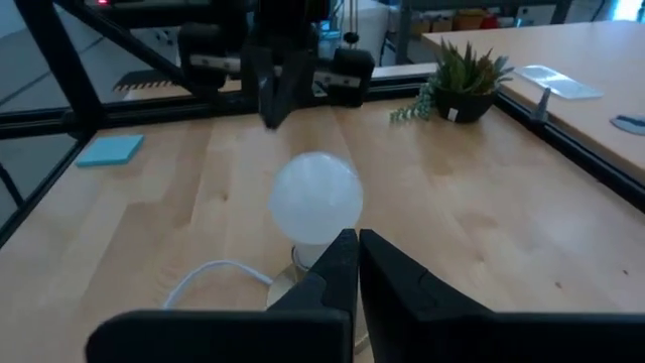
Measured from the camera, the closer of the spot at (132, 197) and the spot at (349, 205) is the spot at (349, 205).
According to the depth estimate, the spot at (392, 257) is 8 centimetres from the camera.
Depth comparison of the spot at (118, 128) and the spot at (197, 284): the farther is the spot at (118, 128).
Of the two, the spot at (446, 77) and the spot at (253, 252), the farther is the spot at (446, 77).
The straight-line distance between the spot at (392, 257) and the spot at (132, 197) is 43 centimetres.
